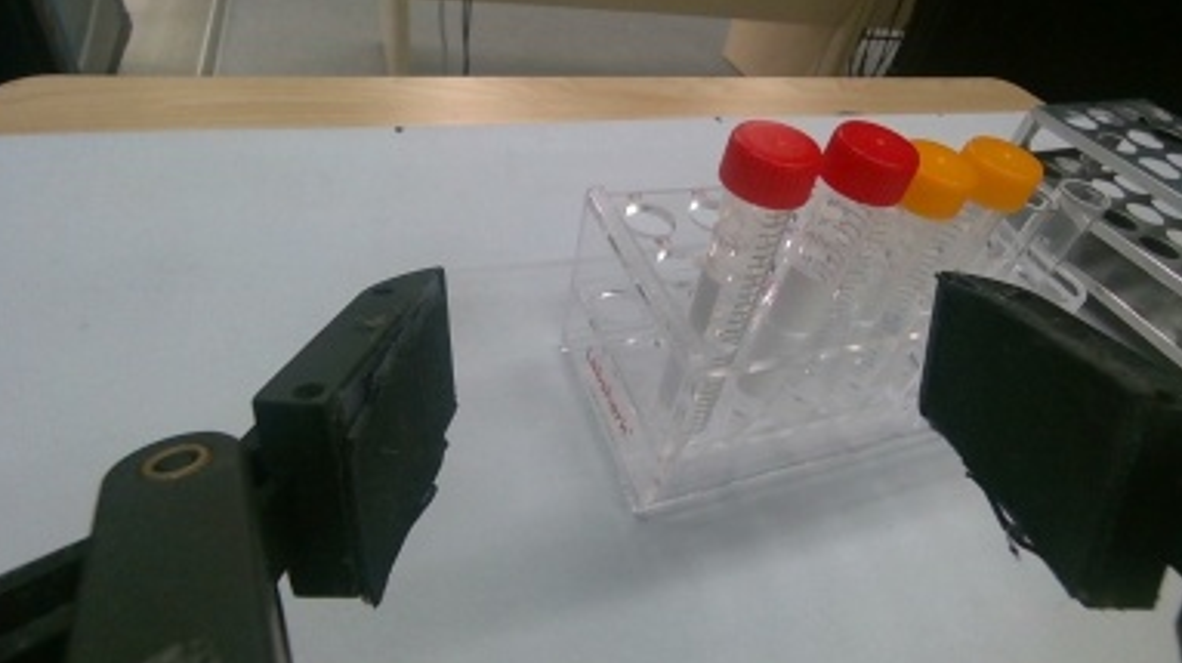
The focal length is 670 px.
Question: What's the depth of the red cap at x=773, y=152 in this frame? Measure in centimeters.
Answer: Approximately 14.2 centimeters.

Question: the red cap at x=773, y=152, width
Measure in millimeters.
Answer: Approximately 20 millimeters.

